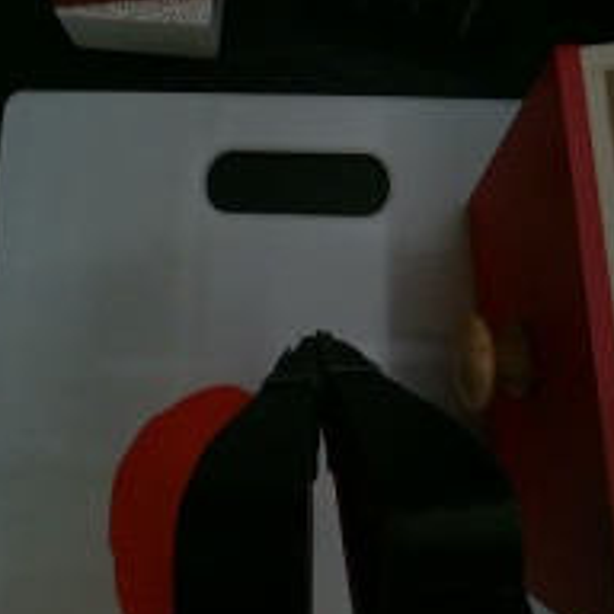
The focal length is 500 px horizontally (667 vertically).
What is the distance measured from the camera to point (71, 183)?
0.756 feet

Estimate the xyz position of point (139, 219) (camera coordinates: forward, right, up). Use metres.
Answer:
(0.228, -0.078, 0.030)

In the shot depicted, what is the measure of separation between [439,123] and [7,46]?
21.3 cm

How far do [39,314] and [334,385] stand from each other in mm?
168

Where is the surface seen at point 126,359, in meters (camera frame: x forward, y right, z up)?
(0.219, -0.080, -0.018)

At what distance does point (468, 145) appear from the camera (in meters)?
0.234

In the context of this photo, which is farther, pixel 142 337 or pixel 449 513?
pixel 142 337

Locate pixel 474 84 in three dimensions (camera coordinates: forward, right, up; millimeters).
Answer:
(239, 80, 79)

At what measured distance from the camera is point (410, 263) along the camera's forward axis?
0.741ft

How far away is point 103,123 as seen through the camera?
235 millimetres

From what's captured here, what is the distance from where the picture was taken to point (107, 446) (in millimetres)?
214

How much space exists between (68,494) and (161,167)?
0.116 metres

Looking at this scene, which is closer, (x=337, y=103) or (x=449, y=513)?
(x=449, y=513)

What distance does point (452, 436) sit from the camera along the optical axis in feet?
0.287

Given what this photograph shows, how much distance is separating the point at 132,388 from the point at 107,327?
24 millimetres

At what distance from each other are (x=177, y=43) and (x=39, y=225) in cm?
9.1

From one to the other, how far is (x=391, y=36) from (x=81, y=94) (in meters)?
0.152

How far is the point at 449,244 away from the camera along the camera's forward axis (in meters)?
0.227

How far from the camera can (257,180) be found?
23.2cm

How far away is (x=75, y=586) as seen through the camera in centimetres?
20.5
